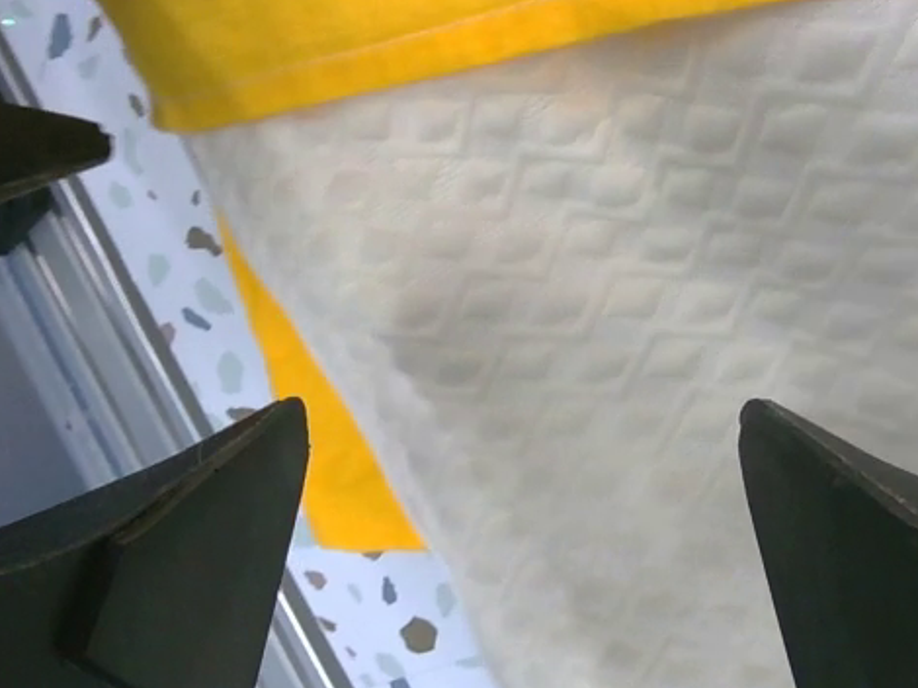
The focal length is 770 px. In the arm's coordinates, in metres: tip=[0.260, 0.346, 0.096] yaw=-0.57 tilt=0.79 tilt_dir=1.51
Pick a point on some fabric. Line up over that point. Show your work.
Fabric: at (450, 286)
Spot straight below the gripper: (564, 392)
Gap right in the picture: about -0.025 m
Gap up in the picture: about 0.022 m
Picture right, in the arm's axes = (cos(yaw), sin(yaw)) = (cos(-0.57), sin(-0.57)) = (0.842, -0.540)
Picture up, in the arm's axes = (-sin(yaw), cos(yaw)) = (0.540, 0.842)
Move = gap right * picture right + gap up * picture up = -0.025 * (0.842, -0.540) + 0.022 * (0.540, 0.842) = (-0.009, 0.032) m
Target = tip + move = (0.260, 0.346) + (-0.009, 0.032) = (0.251, 0.378) m
Distance to move = sqrt((-0.009)^2 + 0.032^2) = 0.033 m
Lined up before the move (within 0.02 m)? 0.033 >= 0.02, so no
